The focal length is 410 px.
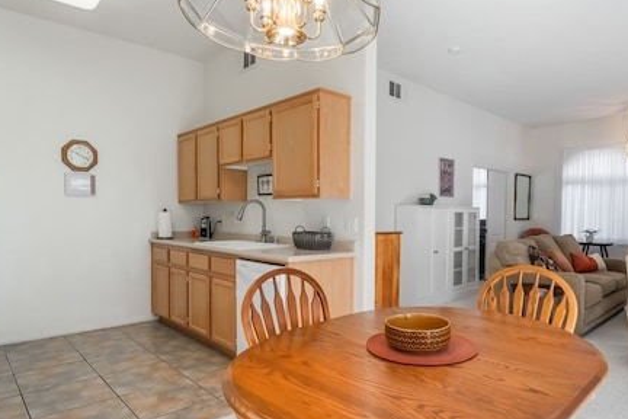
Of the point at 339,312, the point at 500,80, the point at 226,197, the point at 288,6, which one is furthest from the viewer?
the point at 500,80

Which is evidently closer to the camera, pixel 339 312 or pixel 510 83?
pixel 339 312

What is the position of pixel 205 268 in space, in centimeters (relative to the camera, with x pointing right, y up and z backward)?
(-92, -52, -369)

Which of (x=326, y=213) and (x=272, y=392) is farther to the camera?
(x=326, y=213)

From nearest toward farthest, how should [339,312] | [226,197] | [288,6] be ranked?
[288,6] → [339,312] → [226,197]

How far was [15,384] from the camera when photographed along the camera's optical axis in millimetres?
3042

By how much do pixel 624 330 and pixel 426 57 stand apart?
3577mm

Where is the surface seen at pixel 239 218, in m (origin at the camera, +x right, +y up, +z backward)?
(-0.78, -0.11, -4.55)

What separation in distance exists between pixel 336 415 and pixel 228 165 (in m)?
3.51

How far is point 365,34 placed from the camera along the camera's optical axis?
1829 mm

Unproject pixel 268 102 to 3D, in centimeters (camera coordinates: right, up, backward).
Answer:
(-42, 103, -412)

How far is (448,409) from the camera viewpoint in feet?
2.82

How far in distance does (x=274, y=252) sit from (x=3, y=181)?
268 cm

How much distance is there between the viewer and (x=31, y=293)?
4.09m

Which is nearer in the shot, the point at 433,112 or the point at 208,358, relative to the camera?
the point at 208,358

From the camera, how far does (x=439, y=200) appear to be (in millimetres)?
5846

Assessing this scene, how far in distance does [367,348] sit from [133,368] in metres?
2.64

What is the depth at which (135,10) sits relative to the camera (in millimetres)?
3915

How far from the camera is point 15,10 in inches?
161

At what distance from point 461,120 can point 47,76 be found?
17.1 ft

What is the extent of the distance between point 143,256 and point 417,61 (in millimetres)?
3803

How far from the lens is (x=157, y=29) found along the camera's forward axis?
14.0ft

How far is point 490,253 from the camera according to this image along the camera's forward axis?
6683 millimetres
